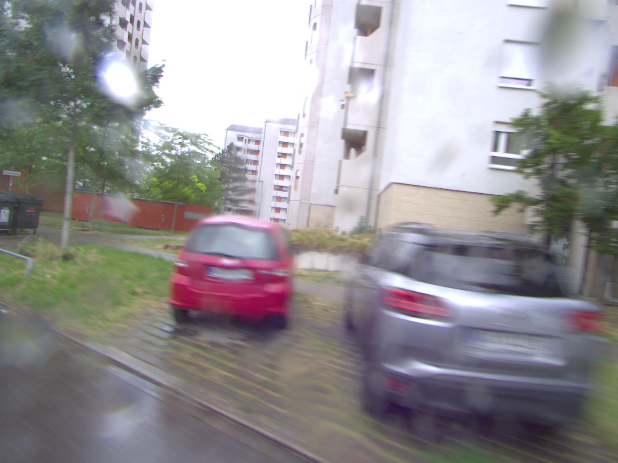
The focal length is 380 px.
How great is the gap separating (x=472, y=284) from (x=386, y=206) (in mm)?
11466

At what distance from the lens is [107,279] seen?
7.11 metres

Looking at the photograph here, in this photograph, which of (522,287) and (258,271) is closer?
(522,287)

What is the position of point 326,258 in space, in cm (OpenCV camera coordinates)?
(61, 88, 1266)

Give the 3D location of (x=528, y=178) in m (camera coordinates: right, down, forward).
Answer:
(6.20, -1.44, 10.55)

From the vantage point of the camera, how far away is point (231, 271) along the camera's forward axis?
16.3 feet

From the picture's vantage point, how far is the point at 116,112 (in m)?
7.89

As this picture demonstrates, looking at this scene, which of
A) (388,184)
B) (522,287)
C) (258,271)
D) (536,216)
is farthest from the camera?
(388,184)

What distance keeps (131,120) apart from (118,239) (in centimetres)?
981

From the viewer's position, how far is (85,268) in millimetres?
7747

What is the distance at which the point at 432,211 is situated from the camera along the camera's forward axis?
41.9 ft

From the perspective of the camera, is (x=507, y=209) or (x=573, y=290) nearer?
(x=573, y=290)

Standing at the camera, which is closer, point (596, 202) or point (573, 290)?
point (573, 290)

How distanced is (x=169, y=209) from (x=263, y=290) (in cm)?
2771

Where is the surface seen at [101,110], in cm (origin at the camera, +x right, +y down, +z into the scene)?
(-414, -231, 783)

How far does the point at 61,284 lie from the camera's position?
6390mm

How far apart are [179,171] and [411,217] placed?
17.1m

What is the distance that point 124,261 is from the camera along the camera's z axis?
9482 millimetres

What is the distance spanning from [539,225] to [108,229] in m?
22.7

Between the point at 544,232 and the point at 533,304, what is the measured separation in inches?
409

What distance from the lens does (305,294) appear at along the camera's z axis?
8161 mm

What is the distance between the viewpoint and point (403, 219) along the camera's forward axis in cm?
1282

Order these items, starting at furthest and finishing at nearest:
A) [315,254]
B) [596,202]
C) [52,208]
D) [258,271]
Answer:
1. [52,208]
2. [315,254]
3. [596,202]
4. [258,271]
